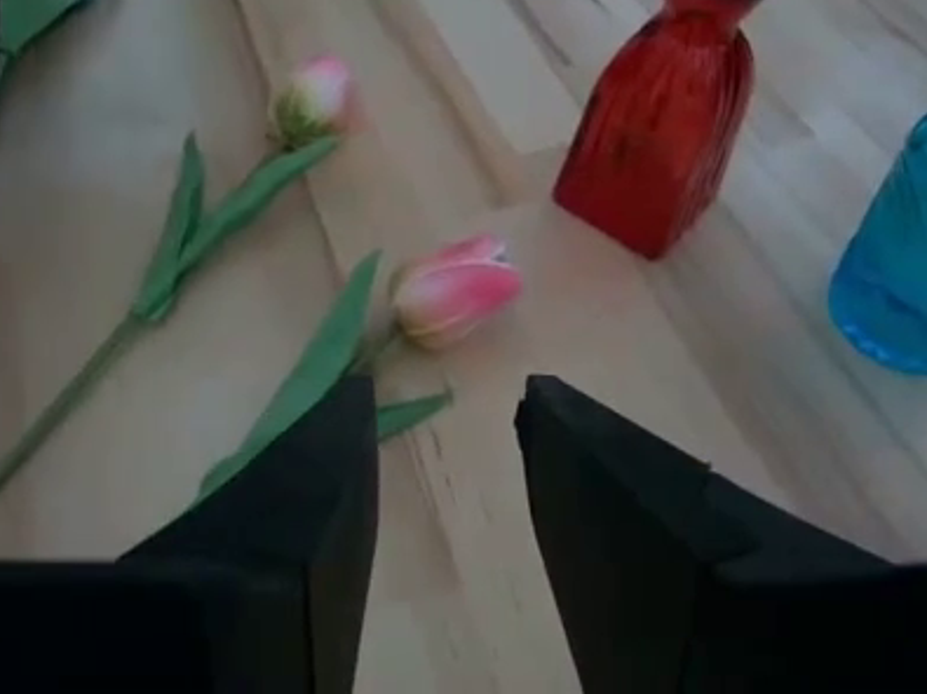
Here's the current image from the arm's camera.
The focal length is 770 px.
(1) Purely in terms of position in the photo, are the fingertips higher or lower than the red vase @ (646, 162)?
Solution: lower
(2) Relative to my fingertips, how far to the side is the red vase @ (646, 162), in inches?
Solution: right: 3.4 inches
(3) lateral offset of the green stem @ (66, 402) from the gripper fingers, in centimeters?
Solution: left: 12.2 centimeters
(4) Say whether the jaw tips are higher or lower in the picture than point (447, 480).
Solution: higher
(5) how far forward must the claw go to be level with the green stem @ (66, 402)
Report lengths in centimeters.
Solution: roughly 13.9 centimeters
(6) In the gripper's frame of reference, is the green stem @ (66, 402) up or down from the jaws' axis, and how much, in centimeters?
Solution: down: 8.0 centimeters
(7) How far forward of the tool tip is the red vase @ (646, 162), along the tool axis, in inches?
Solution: roughly 7.1 inches
